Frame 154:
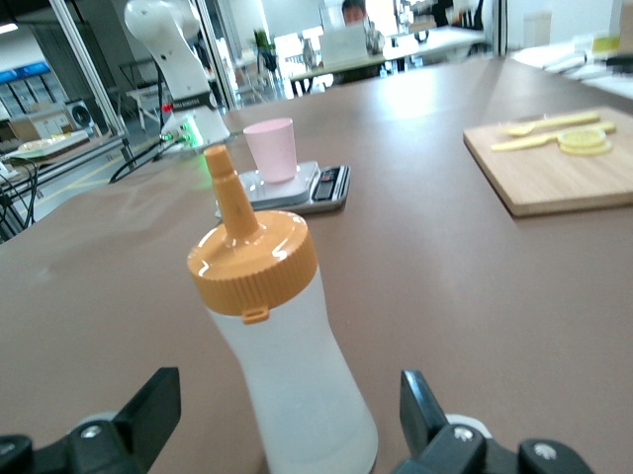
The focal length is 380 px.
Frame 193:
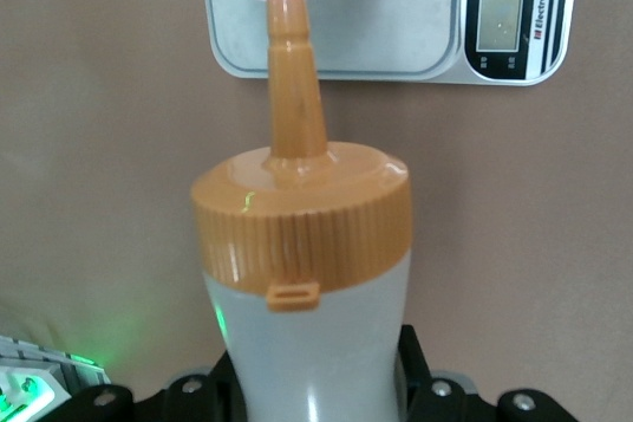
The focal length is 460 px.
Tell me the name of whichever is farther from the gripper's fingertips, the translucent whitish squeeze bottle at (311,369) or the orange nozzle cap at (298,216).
The orange nozzle cap.

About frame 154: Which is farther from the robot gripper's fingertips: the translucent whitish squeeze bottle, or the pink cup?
The pink cup.

